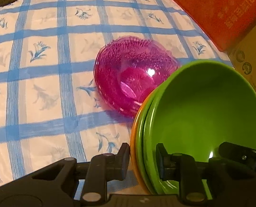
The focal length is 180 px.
the blue-checked tablecloth seen at (x=29, y=86) depth estimate: 12.3 in
more distant of point (x=139, y=53) / point (x=15, y=128): point (x=139, y=53)
straight-line distance point (x=15, y=128) to the blue-checked tablecloth seen at (x=29, y=86): 3.5 in
estimated depth of point (x=129, y=182): 11.4 in
camera range to point (x=162, y=51): 15.0 in
